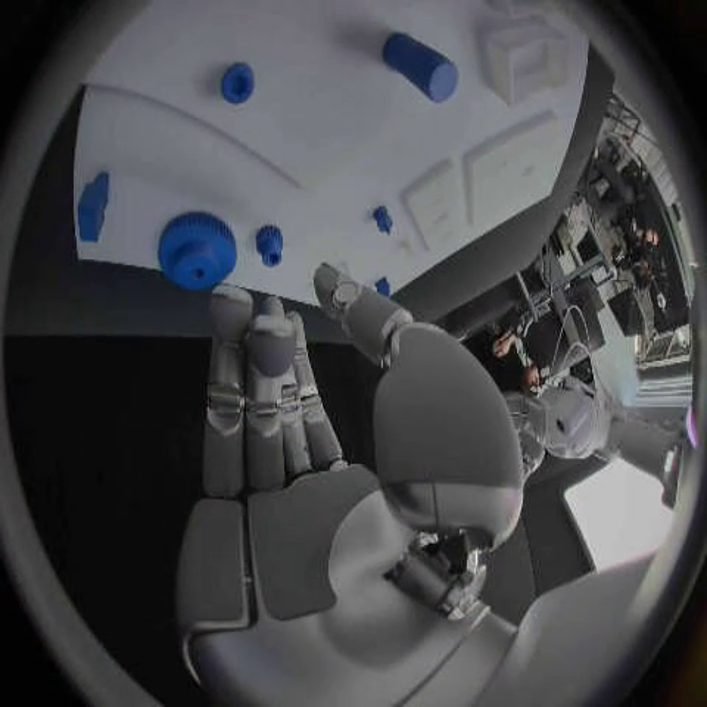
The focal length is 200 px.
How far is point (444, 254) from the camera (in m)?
0.262
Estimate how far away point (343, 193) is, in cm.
13.4
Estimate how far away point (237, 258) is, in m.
0.150
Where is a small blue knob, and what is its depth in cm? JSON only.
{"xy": [270, 243], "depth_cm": 13.2}
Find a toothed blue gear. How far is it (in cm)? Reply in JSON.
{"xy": [196, 248], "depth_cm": 10.3}
